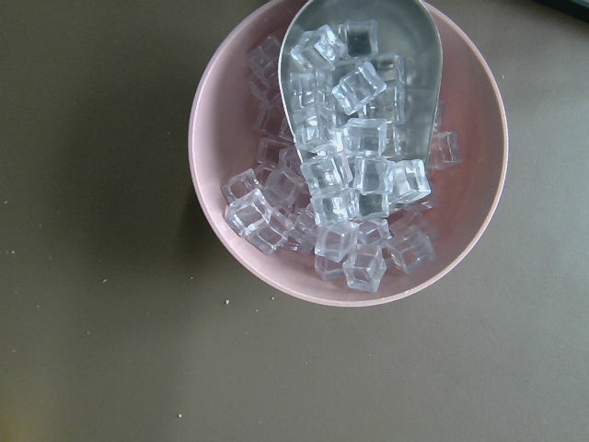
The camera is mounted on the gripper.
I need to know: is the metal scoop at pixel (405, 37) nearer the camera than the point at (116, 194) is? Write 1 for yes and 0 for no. 1
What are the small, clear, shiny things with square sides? They are clear cubes that look like ice cubes.
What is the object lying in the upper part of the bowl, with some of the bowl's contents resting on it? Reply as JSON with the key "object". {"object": "metal scoop"}
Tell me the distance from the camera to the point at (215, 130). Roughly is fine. It's about 28 cm away.
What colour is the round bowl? Pale pink
